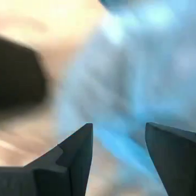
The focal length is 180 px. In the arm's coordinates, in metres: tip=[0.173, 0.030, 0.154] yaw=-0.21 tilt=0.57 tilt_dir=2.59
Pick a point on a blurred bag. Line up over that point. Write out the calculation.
Blurred bag: at (183, 65)
Where the gripper would land: (171, 94)
Gap right in the image ≈ 0.013 m
Gap up in the image ≈ 0.042 m
Image right, in the arm's axes = (cos(yaw), sin(yaw)) = (cos(-0.21), sin(-0.21)) = (0.978, -0.208)
Image up, in the arm's axes = (-sin(yaw), cos(yaw)) = (0.208, 0.978)
Move = gap right × image right + gap up × image up = 0.013 × (0.978, -0.208) + 0.042 × (0.208, 0.978) = (0.021, 0.038) m
New position = tip + move = (0.173, 0.030) + (0.021, 0.038) = (0.194, 0.068) m
Distance to move = √(0.021² + 0.038²) = 0.043 m
Lined up already (within 0.02 m)? 0.043 ≥ 0.02, so no
